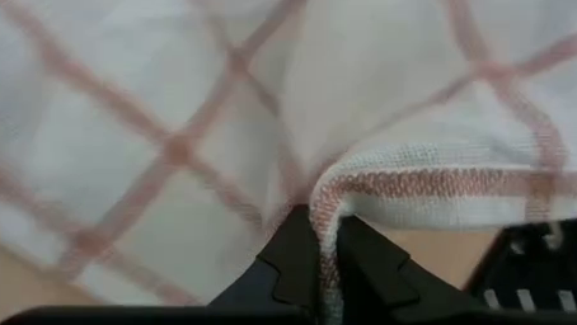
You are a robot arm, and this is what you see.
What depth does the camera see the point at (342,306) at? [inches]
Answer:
Roughly 3.2 in.
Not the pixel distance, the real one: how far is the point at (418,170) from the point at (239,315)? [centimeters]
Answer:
Roughly 7.9 cm.
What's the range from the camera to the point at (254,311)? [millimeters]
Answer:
Roughly 36 mm.
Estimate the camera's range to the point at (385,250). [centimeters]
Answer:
Roughly 7.6 cm.
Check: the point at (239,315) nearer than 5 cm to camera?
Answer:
Yes.
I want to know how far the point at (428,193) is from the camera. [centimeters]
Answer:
Roughly 10.6 cm.
